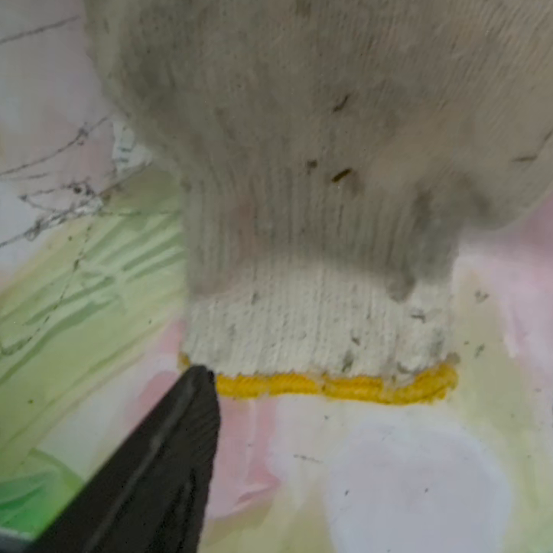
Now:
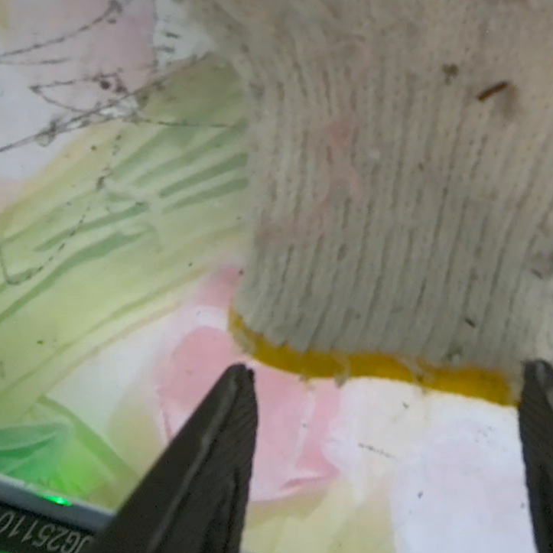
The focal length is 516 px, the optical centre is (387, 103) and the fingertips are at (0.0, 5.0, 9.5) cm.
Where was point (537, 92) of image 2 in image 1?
[370, 173]
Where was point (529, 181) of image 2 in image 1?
[373, 233]
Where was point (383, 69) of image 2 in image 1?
[268, 166]
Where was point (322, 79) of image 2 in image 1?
[229, 177]
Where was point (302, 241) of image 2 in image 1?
[224, 293]
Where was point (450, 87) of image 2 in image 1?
[313, 175]
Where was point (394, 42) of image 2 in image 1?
[273, 149]
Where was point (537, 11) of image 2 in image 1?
[365, 120]
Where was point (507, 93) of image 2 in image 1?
[351, 175]
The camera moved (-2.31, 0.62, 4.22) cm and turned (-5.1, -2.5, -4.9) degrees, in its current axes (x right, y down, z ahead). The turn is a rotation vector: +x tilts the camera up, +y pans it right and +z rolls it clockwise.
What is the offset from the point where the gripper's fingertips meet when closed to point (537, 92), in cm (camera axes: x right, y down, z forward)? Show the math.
Same point in image 1: (370, 173)
Lens distortion: small
With the camera's turn undone = (370, 173) rotated by (5.1, 2.5, 4.9) degrees = (389, 126)
Parallax in x = 389 - 537 = -148 px
Pixels from centre = 389 - 387 = 2 px
Depth = (focal length × move right - pixels from centre × move ahead) / parallax = (516 × (-2.31) - 2 × 4.22) / (-148) = (-1191.96 - 8.44) / (-148) = -1200.4 / (-148) = 8.1 cm
Right of the camera = (x - centre x) × depth / focal length = (537 - 387) × 8.1 / 516 = 2.4 cm
Down from the camera = (y - centre y) × depth / focal length = (92 - 103) × 8.1 / 516 = -0.2 cm
From the fingertips = (right, down, depth) - fingertips = (2.4, -0.2, 8.1) - (0.0, 5.0, 9.5) = (2.4, -5.2, -1.4) cm
Between the fingers? no
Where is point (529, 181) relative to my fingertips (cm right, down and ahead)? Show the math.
Same point in image 1: (373, 233)
Lens distortion: small
With the camera's turn undone = (373, 233) rotated by (5.1, 2.5, 4.9) degrees = (387, 184)
Parallax in x = 387 - 529 = -142 px
Pixels from centre = 387 - 387 = 0 px
Depth = (focal length × move right - pixels from centre × move ahead) / parallax = (516 × (-2.31) - 0 × 4.22) / (-142) = (-1191.96 - 0) / (-142) = -1191.96 / (-142) = 8.4 cm
Right of the camera = (x - centre x) × depth / focal length = (529 - 387) × 8.4 / 516 = 2.3 cm
Down from the camera = (y - centre y) × depth / focal length = (181 - 103) × 8.4 / 516 = 1.3 cm
From the fingertips = (right, down, depth) - fingertips = (2.3, 1.3, 8.4) - (0.0, 5.0, 9.5) = (2.3, -3.7, -1.1) cm
Between the fingers? no
